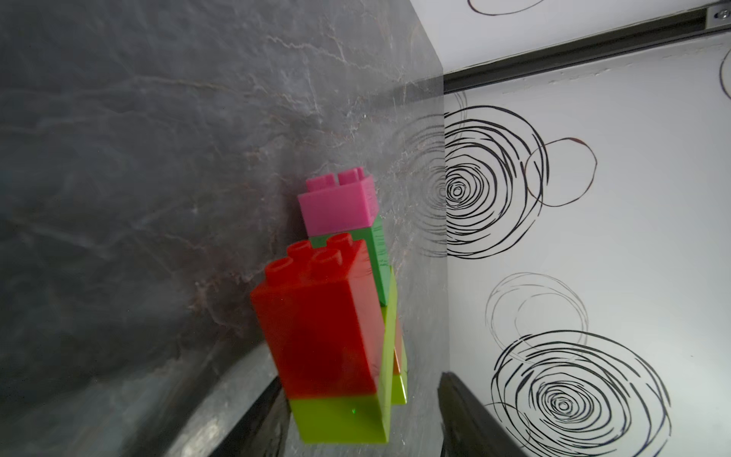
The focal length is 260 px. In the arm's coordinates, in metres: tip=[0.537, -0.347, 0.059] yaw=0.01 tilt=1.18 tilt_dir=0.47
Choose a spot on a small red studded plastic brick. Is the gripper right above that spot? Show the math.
Small red studded plastic brick: at (328, 362)
Going straight down, the gripper lands at: (278, 351)
Offset right in the image ≈ -0.024 m (as if seen from straight overhead; perspective puts the point's pixel right of the landing spot)
Offset up in the image ≈ 0.016 m (as if seen from straight overhead; perspective puts the point's pixel below the landing spot)
Image right, in the arm's axes = (cos(yaw), sin(yaw)) = (cos(0.01), sin(0.01)) = (1.000, 0.010)
Image up, in the arm's axes = (-sin(yaw), cos(yaw)) = (-0.010, 1.000)
Move = offset right × image right + offset up × image up = -0.024 × (1.000, 0.010) + 0.016 × (-0.010, 1.000) = (-0.024, 0.016) m
New position = tip + move = (0.537, -0.347) + (-0.024, 0.016) = (0.513, -0.331) m
Length of the move = √((-0.024)² + 0.016²) = 0.029 m
Lined up (within 0.02 m)? 0.029 ≥ 0.02, so no
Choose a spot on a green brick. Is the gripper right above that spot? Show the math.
Green brick: at (377, 243)
Going straight down, the gripper lands at: (278, 351)
Offset right in the image ≈ 0.021 m
Offset up in the image ≈ 0.044 m
Image right, in the arm's axes = (cos(yaw), sin(yaw)) = (cos(0.01), sin(0.01)) = (1.000, 0.010)
Image up, in the arm's axes = (-sin(yaw), cos(yaw)) = (-0.010, 1.000)
Move = offset right × image right + offset up × image up = 0.021 × (1.000, 0.010) + 0.044 × (-0.010, 1.000) = (0.021, 0.044) m
New position = tip + move = (0.537, -0.347) + (0.021, 0.044) = (0.558, -0.303) m
Length of the move = √(0.021² + 0.044²) = 0.049 m
Lined up (within 0.02 m)? 0.049 ≥ 0.02, so no
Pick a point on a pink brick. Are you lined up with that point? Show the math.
Pink brick: at (339, 206)
Going straight down, the gripper lands at: (278, 351)
Offset right in the image ≈ 0.009 m
Offset up in the image ≈ 0.059 m
Image right, in the arm's axes = (cos(yaw), sin(yaw)) = (cos(0.01), sin(0.01)) = (1.000, 0.010)
Image up, in the arm's axes = (-sin(yaw), cos(yaw)) = (-0.010, 1.000)
Move = offset right × image right + offset up × image up = 0.009 × (1.000, 0.010) + 0.059 × (-0.010, 1.000) = (0.008, 0.059) m
New position = tip + move = (0.537, -0.347) + (0.008, 0.059) = (0.545, -0.288) m
Length of the move = √(0.008² + 0.059²) = 0.060 m
Lined up (within 0.02 m)? 0.060 ≥ 0.02, so no
